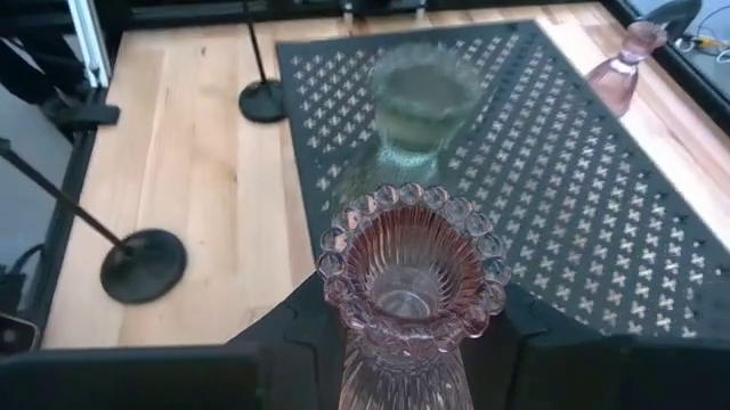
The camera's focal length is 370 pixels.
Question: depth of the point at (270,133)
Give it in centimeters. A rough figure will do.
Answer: 41

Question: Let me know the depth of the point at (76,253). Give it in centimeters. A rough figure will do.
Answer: 33

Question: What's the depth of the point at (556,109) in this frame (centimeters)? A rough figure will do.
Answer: 25

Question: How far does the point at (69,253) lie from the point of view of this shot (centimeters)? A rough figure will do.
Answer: 33

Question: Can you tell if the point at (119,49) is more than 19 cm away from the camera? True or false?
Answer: True.

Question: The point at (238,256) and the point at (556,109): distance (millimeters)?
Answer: 278

